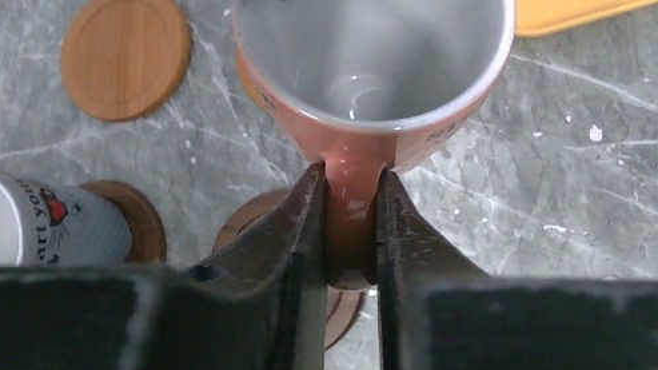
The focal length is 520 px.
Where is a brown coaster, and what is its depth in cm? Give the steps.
Location: (128, 43)
Edges: (76, 102), (175, 3)
Span in pixels = sqrt((175 - 76)**2 + (102 - 3)**2) = 140 px
Real span ~ 8.9 cm
Distance = focal length * real span / span in pixels = 520 * 8.9 / 140 = 33.1 cm
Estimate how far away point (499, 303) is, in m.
0.034
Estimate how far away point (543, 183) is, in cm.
26.8
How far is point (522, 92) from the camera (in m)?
0.279
